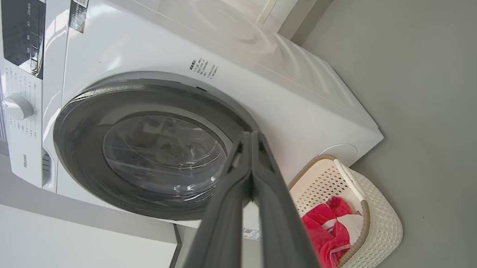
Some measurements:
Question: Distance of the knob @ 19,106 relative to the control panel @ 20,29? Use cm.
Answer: I get 16.7cm.

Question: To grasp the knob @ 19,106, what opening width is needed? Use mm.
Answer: Maybe 49mm.

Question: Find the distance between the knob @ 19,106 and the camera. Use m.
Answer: About 0.442m from the camera.

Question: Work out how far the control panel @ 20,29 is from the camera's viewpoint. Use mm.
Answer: 366mm.

